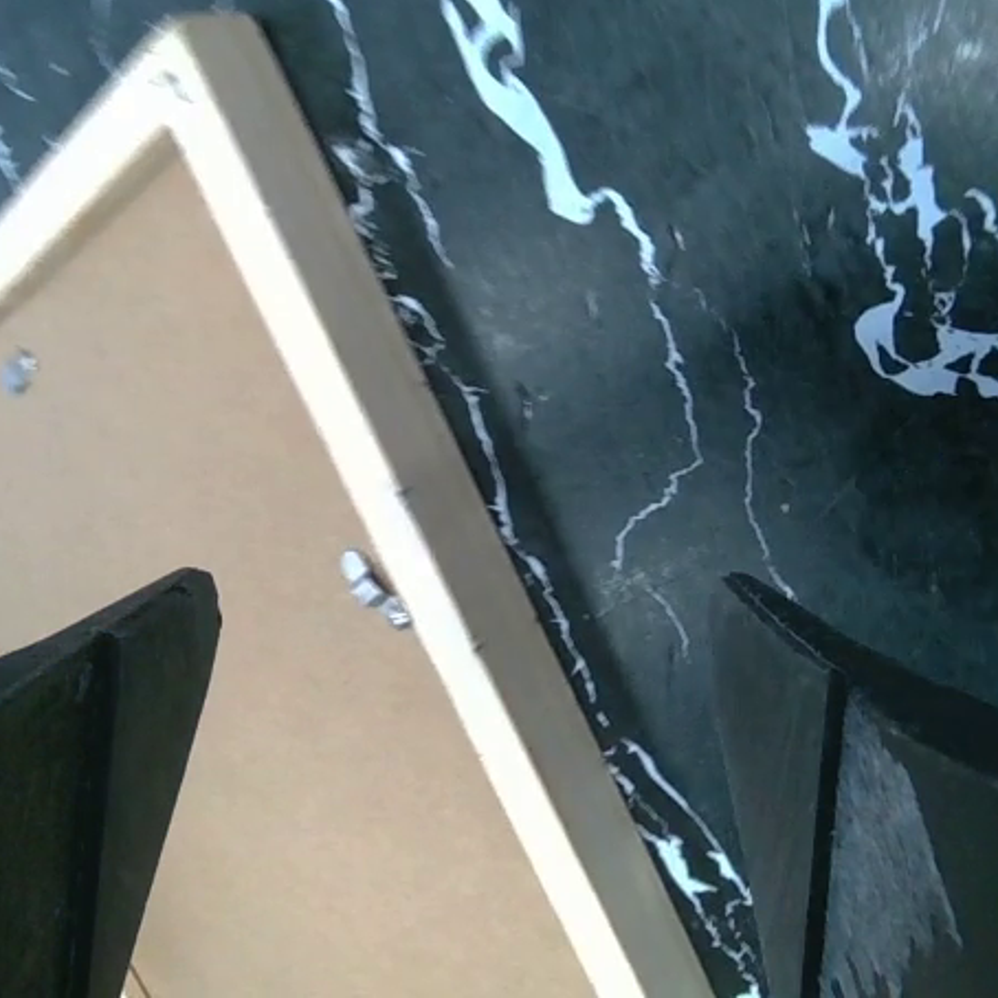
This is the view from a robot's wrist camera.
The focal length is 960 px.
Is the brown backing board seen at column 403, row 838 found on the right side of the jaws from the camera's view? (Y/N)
N.
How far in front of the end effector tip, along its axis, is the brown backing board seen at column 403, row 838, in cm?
It's 1.1 cm.
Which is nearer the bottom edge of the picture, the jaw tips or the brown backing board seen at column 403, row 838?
The brown backing board seen at column 403, row 838 is nearer the bottom of the picture than the jaw tips.
